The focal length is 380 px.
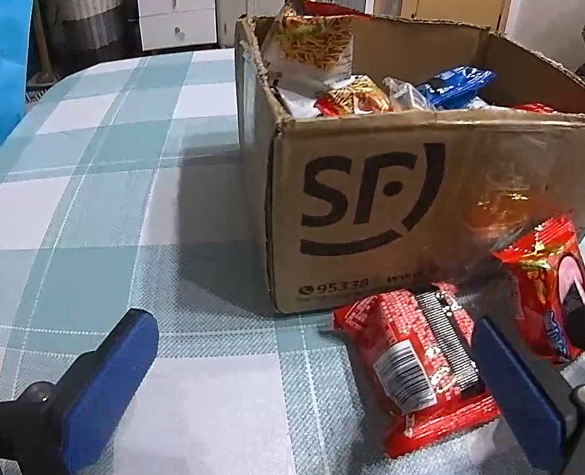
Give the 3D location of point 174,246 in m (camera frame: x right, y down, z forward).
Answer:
(-0.076, 0.006, 0.233)

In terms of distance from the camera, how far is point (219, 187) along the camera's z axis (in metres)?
0.273

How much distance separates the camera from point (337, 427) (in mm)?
159

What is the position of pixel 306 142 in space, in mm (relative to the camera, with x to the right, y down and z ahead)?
(4, -31, 120)

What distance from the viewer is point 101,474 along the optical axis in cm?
13.4

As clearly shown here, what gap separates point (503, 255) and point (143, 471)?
0.208 metres

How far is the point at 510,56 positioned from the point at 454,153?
0.656ft

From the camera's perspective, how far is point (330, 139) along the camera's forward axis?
120mm

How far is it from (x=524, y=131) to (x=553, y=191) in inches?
2.13

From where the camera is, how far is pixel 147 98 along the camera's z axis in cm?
37.7

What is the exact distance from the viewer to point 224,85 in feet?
1.301

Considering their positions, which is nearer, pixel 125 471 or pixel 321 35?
pixel 125 471

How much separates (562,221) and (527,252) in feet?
0.118

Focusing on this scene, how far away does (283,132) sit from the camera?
0.386ft

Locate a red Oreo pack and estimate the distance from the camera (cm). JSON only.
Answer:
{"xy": [545, 286], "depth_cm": 16.3}

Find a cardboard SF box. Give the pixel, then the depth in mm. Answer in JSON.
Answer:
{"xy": [448, 201], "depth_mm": 149}

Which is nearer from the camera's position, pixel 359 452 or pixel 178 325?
pixel 359 452

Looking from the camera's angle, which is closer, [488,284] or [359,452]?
[359,452]

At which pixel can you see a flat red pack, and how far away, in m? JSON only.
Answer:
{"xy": [417, 366], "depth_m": 0.150}

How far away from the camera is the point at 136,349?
9.6 cm
